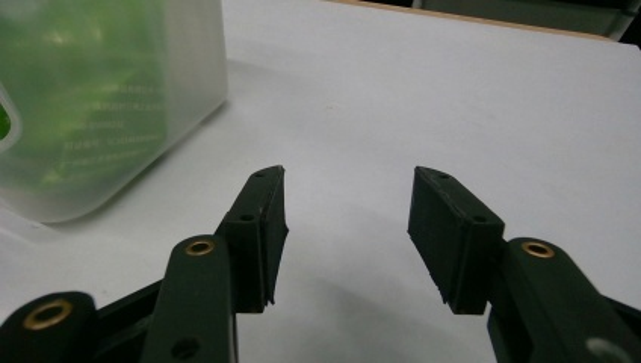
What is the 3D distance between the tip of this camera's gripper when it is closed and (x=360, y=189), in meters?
0.054

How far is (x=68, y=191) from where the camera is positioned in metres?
0.131

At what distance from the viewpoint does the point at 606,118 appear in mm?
213

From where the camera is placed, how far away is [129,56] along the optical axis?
132 mm

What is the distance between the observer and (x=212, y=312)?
0.175ft

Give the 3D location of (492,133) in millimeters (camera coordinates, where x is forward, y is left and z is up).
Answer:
(200, -105, 29)

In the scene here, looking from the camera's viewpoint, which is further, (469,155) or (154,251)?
(469,155)

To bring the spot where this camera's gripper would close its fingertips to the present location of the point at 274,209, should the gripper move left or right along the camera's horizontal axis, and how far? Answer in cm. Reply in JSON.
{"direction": "left", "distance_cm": 2.1}

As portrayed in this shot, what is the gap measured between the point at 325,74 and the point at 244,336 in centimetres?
19.1

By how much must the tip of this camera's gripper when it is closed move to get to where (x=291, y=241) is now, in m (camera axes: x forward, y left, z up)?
(0.030, 0.021, -0.019)

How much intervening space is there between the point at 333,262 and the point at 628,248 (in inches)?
5.10

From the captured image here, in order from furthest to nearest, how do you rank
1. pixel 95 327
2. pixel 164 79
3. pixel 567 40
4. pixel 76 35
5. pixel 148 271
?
pixel 567 40, pixel 164 79, pixel 148 271, pixel 76 35, pixel 95 327

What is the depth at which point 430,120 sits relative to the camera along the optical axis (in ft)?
0.684

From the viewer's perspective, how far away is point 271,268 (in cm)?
8.0

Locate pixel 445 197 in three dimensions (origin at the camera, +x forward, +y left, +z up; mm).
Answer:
(82, -31, -4)

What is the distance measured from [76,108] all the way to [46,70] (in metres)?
0.016

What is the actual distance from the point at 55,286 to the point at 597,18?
5.574 feet

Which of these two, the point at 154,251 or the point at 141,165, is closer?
the point at 154,251

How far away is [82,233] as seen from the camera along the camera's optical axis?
0.472 feet

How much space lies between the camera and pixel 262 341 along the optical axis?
114 millimetres

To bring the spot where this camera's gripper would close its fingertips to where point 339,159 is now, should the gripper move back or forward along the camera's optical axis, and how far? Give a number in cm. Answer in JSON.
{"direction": "forward", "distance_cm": 6.8}

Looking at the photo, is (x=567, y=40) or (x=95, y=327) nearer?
(x=95, y=327)

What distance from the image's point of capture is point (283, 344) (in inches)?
4.45

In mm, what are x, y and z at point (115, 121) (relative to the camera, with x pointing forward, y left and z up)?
(137, 86, 25)

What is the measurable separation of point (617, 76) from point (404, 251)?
25.2cm

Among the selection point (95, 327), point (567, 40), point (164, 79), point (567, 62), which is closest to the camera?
point (95, 327)

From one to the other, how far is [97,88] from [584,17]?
1662mm
